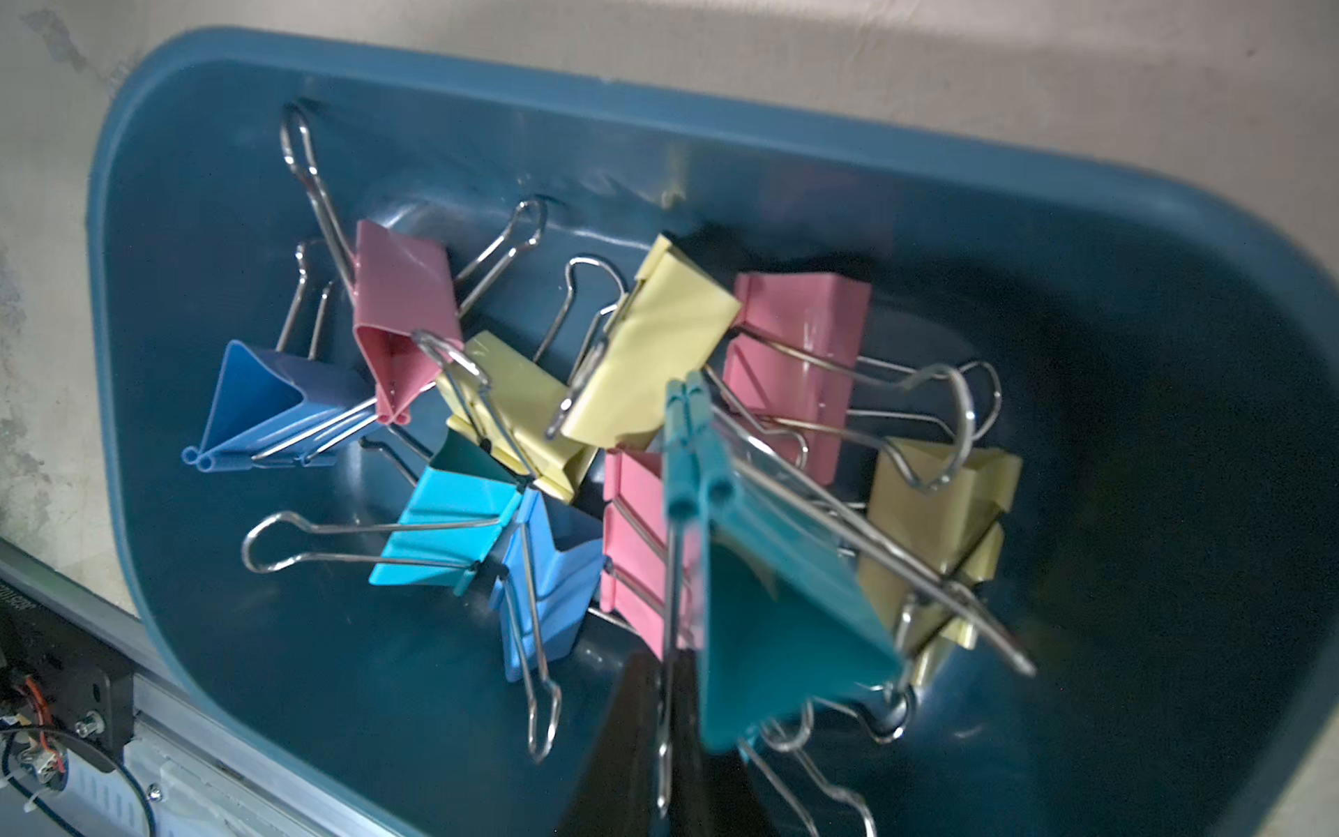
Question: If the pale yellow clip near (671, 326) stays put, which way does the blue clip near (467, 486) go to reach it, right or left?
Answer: right

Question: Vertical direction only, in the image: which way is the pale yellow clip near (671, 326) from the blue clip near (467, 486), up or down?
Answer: up

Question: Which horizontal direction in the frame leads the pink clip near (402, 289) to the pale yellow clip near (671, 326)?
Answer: right

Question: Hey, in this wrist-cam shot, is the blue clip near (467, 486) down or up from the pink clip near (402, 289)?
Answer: down

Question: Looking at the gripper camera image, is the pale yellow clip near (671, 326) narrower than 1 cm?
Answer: no

